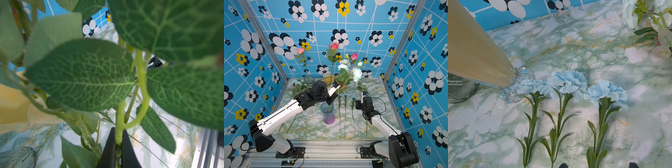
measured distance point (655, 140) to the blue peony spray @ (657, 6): 22.8 cm
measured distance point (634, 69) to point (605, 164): 17.1 cm
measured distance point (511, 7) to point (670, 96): 53.5 cm
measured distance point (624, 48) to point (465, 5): 55.5 cm
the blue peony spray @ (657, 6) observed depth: 22.8 cm
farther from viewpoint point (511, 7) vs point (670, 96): point (511, 7)
